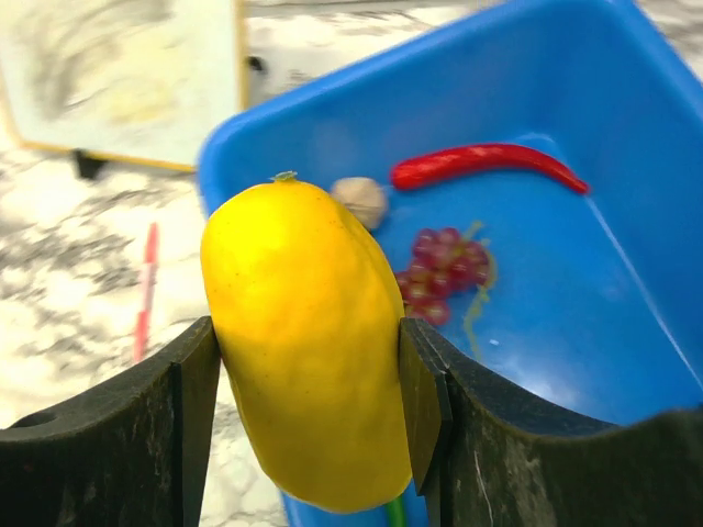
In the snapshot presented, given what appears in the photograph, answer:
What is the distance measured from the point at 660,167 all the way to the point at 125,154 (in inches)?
18.01

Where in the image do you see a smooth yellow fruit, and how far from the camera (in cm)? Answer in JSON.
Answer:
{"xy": [311, 331], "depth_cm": 12.5}

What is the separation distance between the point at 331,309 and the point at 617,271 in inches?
12.83

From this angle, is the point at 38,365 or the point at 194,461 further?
the point at 38,365

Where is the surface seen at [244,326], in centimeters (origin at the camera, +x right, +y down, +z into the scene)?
(-2.9, 1.7, 12.6)

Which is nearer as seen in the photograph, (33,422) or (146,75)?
(33,422)

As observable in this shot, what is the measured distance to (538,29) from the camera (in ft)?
1.107

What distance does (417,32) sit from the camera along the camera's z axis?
497 mm

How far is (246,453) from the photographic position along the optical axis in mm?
378

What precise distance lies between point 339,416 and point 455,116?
1.027 ft

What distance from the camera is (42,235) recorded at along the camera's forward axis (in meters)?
0.489

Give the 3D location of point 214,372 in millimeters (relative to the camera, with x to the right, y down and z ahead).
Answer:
(-37, 29, 126)

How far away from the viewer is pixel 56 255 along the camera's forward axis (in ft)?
1.564

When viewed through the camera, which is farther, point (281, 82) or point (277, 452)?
point (281, 82)

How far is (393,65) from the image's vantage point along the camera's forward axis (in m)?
0.331

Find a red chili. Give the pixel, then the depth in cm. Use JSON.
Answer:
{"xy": [487, 164], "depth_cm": 40.5}

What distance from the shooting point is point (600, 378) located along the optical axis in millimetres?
349

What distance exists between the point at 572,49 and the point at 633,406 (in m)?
0.260

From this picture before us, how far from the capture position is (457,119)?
1.278ft

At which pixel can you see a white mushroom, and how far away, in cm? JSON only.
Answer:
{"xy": [360, 200], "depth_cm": 38.9}
